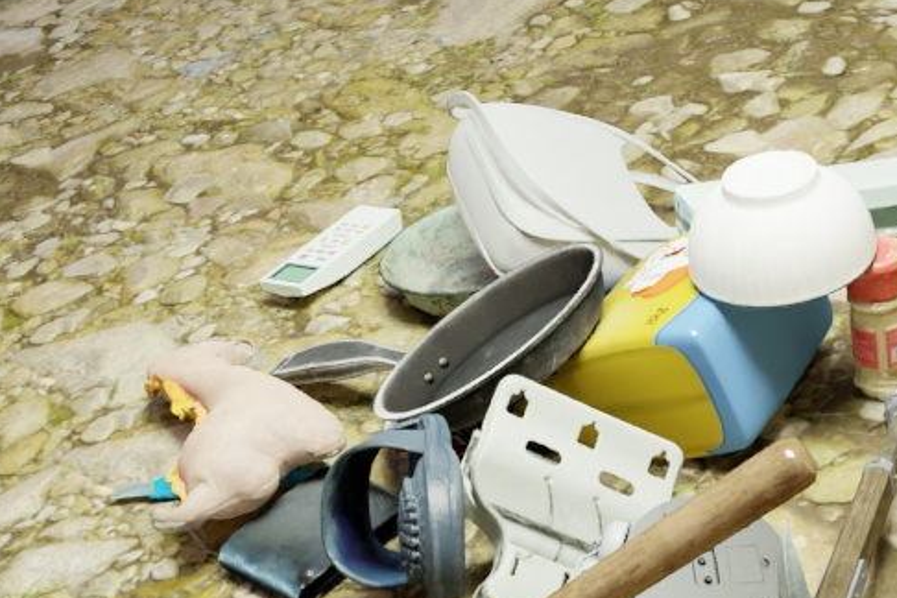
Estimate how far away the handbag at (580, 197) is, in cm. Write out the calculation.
Opposite edges: (452, 135), (691, 178)
Physical span across the view ≈ 18.9 cm
Span in pixels = √((691 - 452)² + (178 - 135)²) = 243 px
Focal length ≈ 1690 px
Depth = focal length × physical span / span in pixels = 1690 × 18.9 / 243 = 131.4 cm
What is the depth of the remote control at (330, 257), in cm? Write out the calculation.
Opposite edges: (279, 296), (394, 208)
Physical span across the view ≈ 12.7 cm
Span in pixels = √((394 - 279)² + (296 - 208)²) = 145 px
Depth = focal length × physical span / span in pixels = 1690 × 12.7 / 145 = 148.0 cm
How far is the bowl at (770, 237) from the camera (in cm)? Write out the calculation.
Opposite edges: (686, 234), (876, 233)
Physical span across the view ≈ 11.8 cm
Span in pixels = √((876 - 686)² + (234 - 233)²) = 190 px
Depth = focal length × physical span / span in pixels = 1690 × 11.8 / 190 = 105.0 cm
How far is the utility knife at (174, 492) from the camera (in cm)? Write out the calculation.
Opposite edges: (110, 495), (323, 474)
Physical span across the view ≈ 15.6 cm
Span in pixels = √((323 - 110)² + (495 - 474)²) = 214 px
Depth = focal length × physical span / span in pixels = 1690 × 15.6 / 214 = 123.2 cm
